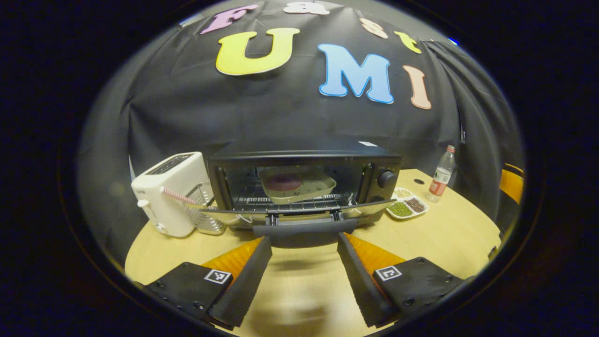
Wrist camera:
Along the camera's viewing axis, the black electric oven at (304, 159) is 22.9 centimetres out.
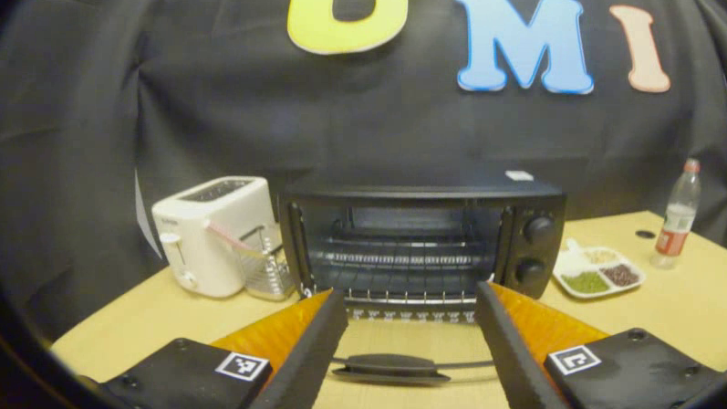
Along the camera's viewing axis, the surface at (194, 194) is 46.8 centimetres out.
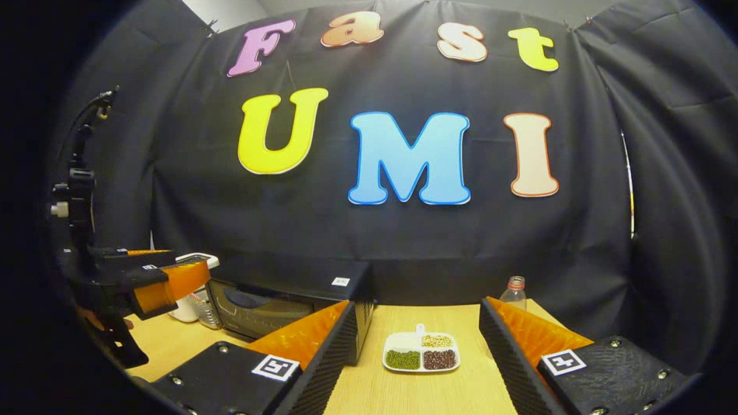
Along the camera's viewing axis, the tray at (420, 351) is 42.2 centimetres out.
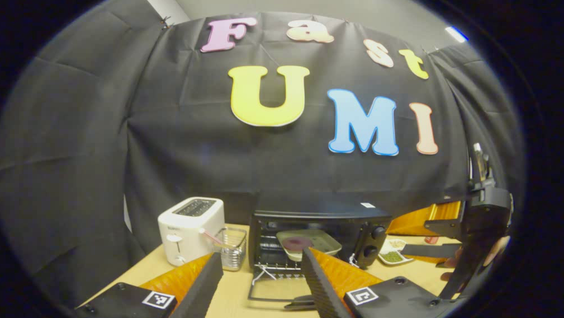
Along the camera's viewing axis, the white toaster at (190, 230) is 34.8 centimetres out.
